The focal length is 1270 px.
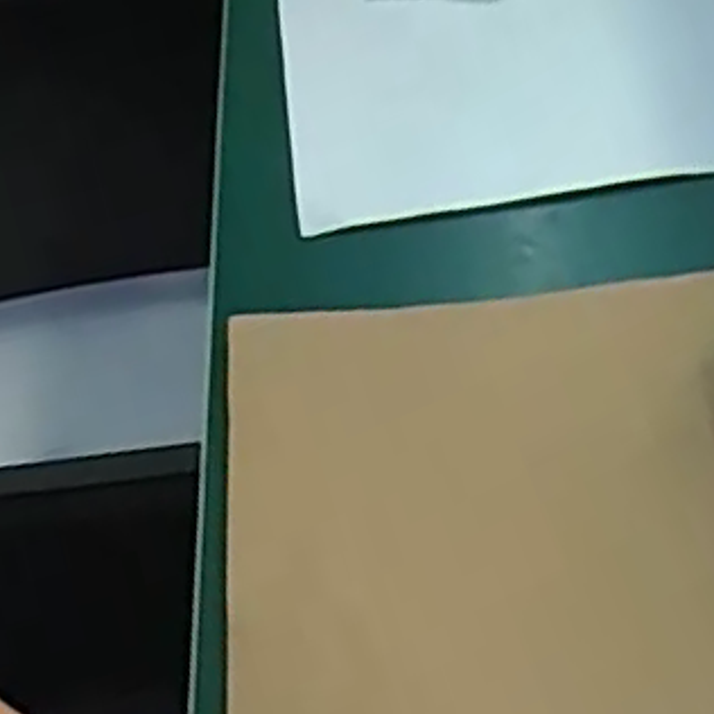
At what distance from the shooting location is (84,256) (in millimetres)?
1126

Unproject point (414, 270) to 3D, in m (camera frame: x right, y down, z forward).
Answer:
(0.028, -0.042, 0.617)

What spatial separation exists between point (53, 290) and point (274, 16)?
49.8 cm

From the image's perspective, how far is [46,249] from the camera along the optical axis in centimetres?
111.6

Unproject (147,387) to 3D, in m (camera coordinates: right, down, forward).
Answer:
(-0.183, 0.025, 1.163)

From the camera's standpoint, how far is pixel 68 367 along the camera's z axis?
1166 mm

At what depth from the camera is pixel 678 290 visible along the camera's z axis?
55.4cm

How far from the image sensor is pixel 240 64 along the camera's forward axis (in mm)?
710

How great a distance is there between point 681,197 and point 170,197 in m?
0.569

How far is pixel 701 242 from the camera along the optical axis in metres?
0.615

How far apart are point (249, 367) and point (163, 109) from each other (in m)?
0.451

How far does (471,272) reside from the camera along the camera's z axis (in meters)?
0.616

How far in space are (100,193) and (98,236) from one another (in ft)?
0.169

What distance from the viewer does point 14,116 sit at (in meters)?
0.997

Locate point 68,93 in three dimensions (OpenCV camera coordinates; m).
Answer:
(-0.217, -0.200, 0.978)

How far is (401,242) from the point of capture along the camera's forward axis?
61.5 cm
